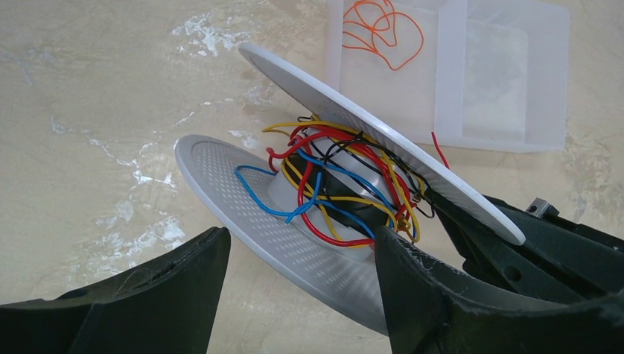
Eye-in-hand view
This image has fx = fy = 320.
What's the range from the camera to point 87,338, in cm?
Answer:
around 5.6 cm
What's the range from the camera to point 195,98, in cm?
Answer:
around 33.3 cm
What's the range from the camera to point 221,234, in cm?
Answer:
around 13.2 cm
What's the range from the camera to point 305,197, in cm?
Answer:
around 17.7 cm
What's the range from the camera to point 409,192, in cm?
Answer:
around 17.5 cm
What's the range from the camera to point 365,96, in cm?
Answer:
around 37.4 cm
